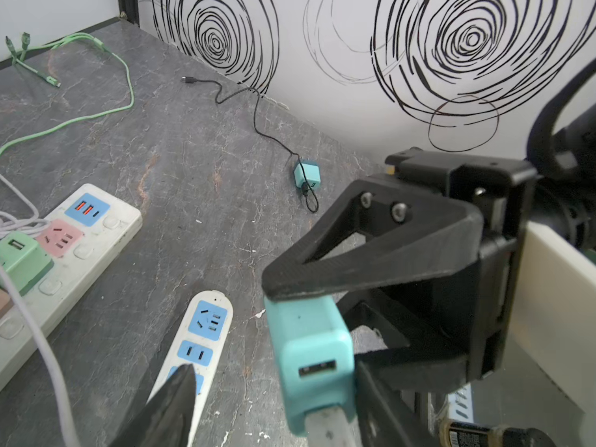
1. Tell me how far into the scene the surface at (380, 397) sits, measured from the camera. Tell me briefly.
The surface at (380, 397) sits about 7.5 cm away.
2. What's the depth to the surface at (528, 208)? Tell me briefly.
Looks like 10.9 cm.
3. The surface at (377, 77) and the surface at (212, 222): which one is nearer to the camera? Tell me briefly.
The surface at (212, 222).
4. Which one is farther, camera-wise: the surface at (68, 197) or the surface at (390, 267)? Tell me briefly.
the surface at (68, 197)
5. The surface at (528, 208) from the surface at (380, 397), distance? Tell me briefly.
About 8.9 cm, straight-line.
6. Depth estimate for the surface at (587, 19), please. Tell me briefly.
42.7 cm from the camera.
